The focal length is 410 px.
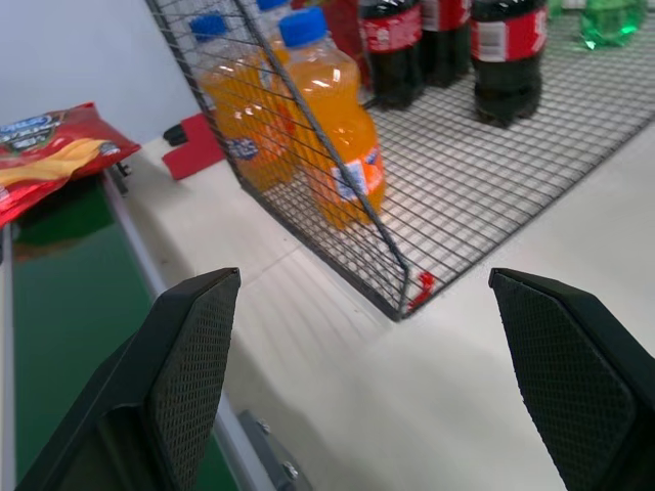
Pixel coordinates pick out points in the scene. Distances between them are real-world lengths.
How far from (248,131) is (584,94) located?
1.058 feet

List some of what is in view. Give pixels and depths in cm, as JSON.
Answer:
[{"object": "bag", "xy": [46, 152], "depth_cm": 38.4}]

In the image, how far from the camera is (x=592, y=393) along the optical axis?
66mm

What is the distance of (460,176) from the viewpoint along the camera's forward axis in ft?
1.14

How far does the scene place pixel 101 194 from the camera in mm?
348

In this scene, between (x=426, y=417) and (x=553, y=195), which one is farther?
(x=553, y=195)

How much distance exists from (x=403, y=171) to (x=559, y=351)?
31.3cm

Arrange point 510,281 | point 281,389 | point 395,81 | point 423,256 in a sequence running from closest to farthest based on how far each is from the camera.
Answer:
point 510,281, point 281,389, point 423,256, point 395,81

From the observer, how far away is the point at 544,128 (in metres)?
0.37

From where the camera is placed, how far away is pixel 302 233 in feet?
1.14

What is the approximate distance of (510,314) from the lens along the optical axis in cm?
9.6

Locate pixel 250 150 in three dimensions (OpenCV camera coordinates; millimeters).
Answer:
(-72, -89, 374)

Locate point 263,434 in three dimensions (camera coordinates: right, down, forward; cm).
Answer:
(-2.6, 7.5, 16.1)

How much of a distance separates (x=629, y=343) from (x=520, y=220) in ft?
0.81

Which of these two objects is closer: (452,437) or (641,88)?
(452,437)

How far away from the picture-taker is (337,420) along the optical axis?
225mm

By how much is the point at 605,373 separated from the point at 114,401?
7.3cm

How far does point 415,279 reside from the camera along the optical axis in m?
0.28
